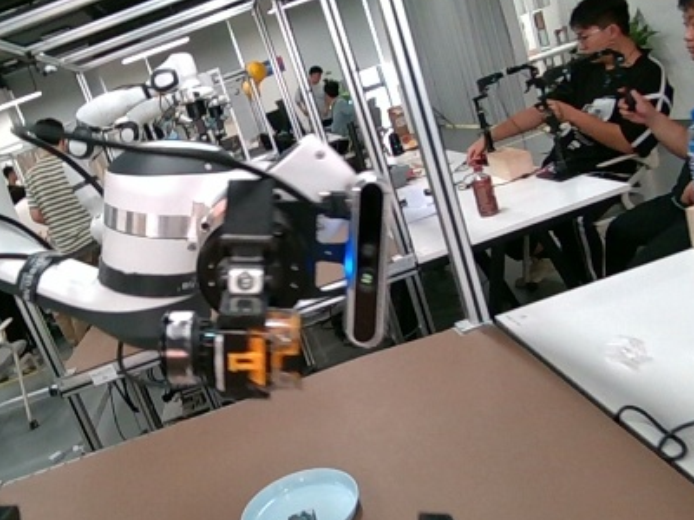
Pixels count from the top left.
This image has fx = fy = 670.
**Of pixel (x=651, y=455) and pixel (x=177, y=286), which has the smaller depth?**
pixel (x=177, y=286)

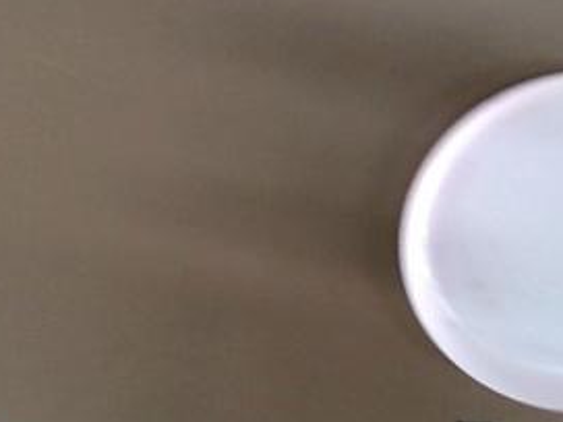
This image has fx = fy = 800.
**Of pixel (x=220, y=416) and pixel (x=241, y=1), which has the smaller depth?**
pixel (x=241, y=1)

